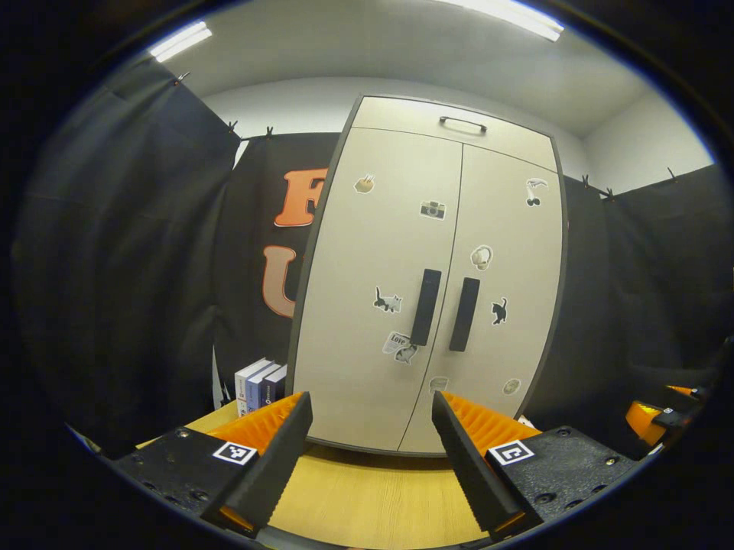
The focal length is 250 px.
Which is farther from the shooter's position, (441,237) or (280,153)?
(280,153)

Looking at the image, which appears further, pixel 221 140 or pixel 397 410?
pixel 221 140

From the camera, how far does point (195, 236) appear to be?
2.885ft

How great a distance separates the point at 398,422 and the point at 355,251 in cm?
41.6

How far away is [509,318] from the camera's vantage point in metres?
0.410

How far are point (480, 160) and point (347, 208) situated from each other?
0.315 meters

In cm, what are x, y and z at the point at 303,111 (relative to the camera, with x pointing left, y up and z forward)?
(37.0, 105.3, 105.6)

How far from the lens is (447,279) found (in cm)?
43.1

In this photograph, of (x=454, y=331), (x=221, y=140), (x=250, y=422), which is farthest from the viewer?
(x=221, y=140)

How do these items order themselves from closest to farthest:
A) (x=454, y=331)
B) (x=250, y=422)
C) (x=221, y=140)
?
1. (x=250, y=422)
2. (x=454, y=331)
3. (x=221, y=140)

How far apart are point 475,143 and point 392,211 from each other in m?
0.281

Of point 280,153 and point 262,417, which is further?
point 280,153

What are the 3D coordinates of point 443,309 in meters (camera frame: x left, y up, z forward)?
(-0.141, -0.072, 0.428)

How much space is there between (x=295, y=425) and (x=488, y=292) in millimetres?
414

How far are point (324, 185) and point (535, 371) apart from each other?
0.632 m

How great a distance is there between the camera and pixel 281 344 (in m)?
0.999

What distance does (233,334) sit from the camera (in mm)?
1011

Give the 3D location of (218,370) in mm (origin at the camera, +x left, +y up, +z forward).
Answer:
(772, -550, 1004)

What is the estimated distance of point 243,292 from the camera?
101.4 centimetres

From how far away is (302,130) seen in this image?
1.050m

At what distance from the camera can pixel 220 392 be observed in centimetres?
100.3

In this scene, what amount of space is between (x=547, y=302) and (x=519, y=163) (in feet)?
1.183

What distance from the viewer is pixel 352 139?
0.467 meters
